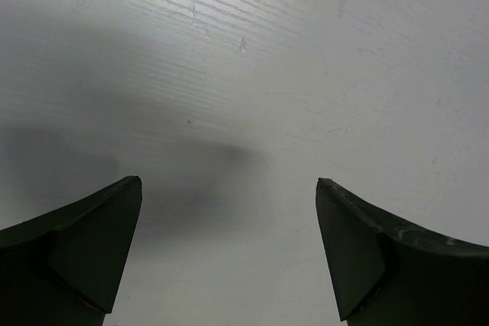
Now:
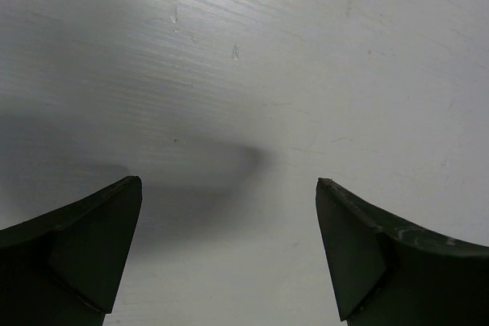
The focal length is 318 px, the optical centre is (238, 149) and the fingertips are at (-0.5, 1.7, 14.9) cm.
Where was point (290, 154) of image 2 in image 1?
[289, 142]
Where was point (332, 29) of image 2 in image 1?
[326, 28]
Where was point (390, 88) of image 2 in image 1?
[380, 84]
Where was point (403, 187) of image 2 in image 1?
[396, 182]
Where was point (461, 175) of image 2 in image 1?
[451, 173]
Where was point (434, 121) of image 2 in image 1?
[423, 118]
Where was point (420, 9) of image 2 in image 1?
[404, 14]
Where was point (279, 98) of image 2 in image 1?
[280, 88]
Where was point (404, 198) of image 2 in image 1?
[398, 193]
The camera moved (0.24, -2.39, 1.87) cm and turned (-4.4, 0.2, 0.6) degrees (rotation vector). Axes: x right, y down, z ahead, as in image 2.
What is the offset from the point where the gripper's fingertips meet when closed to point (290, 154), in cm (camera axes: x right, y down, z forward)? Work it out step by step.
In image 1: (289, 142)
Lens distortion: small
Corrected for the turn = (289, 142) rotated by (4.4, -0.2, -0.6) degrees = (288, 117)
Shift in y = 117 − 154 = -37 px
Pixels from centre = 117 − 149 = -32 px
Depth = (focal length × move down − pixels from centre × move ahead) / shift = (318 × (-2.39) − (-32) × 1.87) / (-37) = (-760.02 − (-59.84)) / (-37) = -700.18 / (-37) = 18.9 cm
Right of the camera = (x − centre x) × depth / focal length = (290 − 238) × 18.9 / 318 = 3.1 cm
Down from the camera = (y − centre y) × depth / focal length = (154 − 149) × 18.9 / 318 = 0.3 cm
Offset = (right, down, depth) − fingertips = (3.1, 0.3, 18.9) − (-0.5, 1.7, 14.9) = (3.6, -1.4, 4.0) cm
Is that point where the fingertips would close? no
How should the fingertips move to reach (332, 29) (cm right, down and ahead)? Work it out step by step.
In image 1: (326, 28)
Lens distortion: small
Corrected for the turn = (326, 28) rotated by (4.4, -0.2, -0.6) degrees = (326, -2)
Shift in y = -2 − 29 = -31 px
Pixels from centre = -2 − 149 = -151 px
Depth = (focal length × move down − pixels from centre × move ahead) / shift = (318 × (-2.39) − (-151) × 1.87) / (-31) = (-760.02 − (-282.37)) / (-31) = -477.65 / (-31) = 15.4 cm
Right of the camera = (x − centre x) × depth / focal length = (332 − 238) × 15.4 / 318 = 4.6 cm
Down from the camera = (y − centre y) × depth / focal length = (29 − 149) × 15.4 / 318 = -5.8 cm
Offset = (right, down, depth) − fingertips = (4.6, -5.8, 15.4) − (-0.5, 1.7, 14.9) = (5.1, -7.5, 0.5) cm
Is that point where the fingertips would close? no
